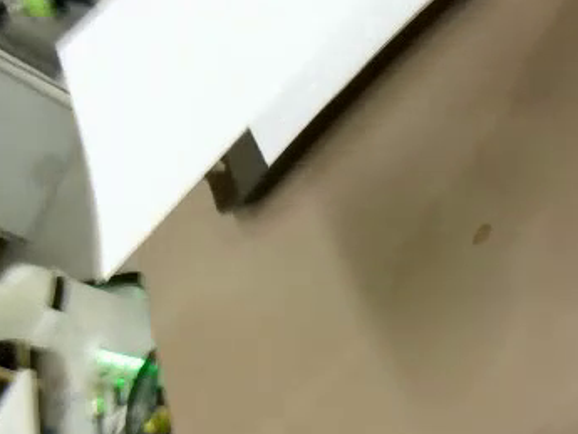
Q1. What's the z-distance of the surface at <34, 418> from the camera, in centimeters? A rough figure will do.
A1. 114 cm

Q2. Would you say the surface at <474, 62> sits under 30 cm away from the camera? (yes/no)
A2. No

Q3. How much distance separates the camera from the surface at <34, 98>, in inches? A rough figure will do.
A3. 171 in

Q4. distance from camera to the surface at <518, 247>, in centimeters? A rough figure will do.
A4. 38 cm

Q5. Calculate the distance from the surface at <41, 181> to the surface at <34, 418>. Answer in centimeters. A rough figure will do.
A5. 395 cm

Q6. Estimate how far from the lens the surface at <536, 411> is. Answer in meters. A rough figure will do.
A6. 0.32 m

